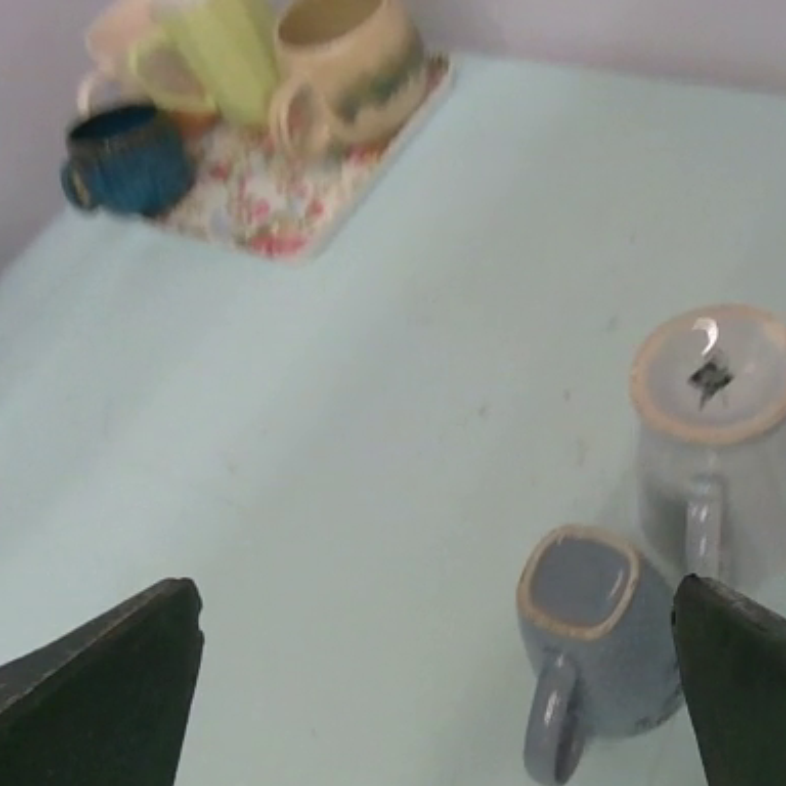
If a line-scan sensor read this frame column by column starting from the right edge, which would it capture first, the mug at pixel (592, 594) or the blue cup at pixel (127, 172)? the mug
In image pixel coordinates, with x growing rightward, does the blue cup have a larger x value than the grey-blue handle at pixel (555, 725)? no
If the camera faces along -z, as in OpenGL, which would have the larger z coordinate, the blue cup or the grey-blue handle? the grey-blue handle
Suppose scene points in front of the lens get negative z values. Which object's z is the minimum of the two, the mug or the blue cup? the blue cup
Is the strip of image to the left of the grey-blue handle narrower than the strip to its right? no
